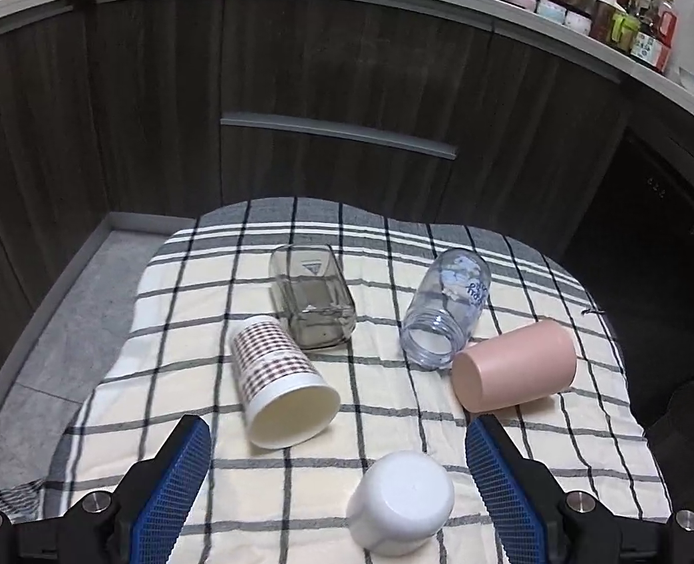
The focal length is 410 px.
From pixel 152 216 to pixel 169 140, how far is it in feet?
0.903

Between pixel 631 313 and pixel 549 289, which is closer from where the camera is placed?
pixel 549 289

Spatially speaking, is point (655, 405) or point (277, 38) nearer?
point (655, 405)

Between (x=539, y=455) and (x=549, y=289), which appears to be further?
(x=549, y=289)

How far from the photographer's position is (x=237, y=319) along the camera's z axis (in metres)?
0.398

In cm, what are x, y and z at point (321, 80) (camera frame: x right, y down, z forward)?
(-5.7, -46.7, 87.0)

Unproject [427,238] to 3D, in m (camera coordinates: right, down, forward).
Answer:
(0.110, -0.060, 0.555)

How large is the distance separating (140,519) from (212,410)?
0.891 feet

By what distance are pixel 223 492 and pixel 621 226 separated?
0.988 metres

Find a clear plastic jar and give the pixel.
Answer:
(446,309)

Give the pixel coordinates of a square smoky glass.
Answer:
(313, 305)

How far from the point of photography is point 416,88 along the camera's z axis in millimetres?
866

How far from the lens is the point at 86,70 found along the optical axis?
80.9cm

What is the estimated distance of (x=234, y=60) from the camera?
836 millimetres

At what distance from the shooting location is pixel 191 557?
0.742 ft

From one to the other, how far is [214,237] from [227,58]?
59.4 centimetres

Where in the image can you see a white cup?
[401,503]

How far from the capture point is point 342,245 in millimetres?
514

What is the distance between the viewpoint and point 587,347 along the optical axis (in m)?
0.446

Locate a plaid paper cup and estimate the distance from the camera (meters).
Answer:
[280,381], 0.276 meters

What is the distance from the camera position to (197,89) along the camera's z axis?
0.885 meters

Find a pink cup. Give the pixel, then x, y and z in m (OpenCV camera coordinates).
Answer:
(516, 366), at (0.149, 0.072, 0.333)
